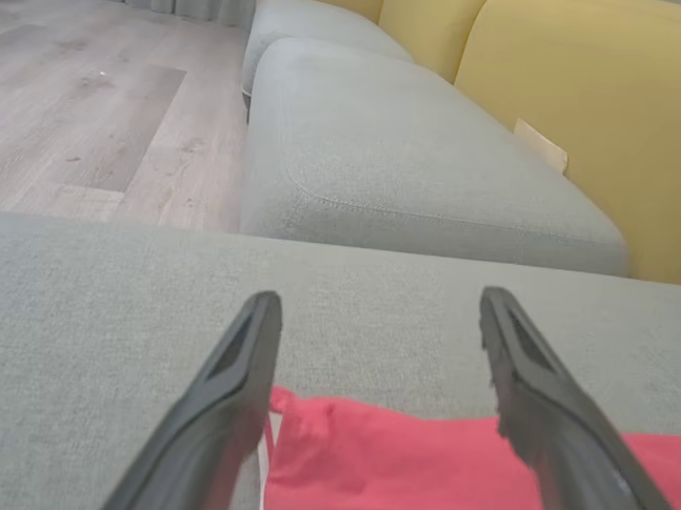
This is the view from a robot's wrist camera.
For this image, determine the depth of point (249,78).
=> 1755 millimetres
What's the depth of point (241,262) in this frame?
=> 406 millimetres
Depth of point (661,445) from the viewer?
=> 291 millimetres
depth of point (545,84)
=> 1133 millimetres
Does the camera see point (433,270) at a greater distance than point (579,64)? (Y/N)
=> N
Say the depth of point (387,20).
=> 2481 millimetres
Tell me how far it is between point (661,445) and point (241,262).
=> 311 millimetres
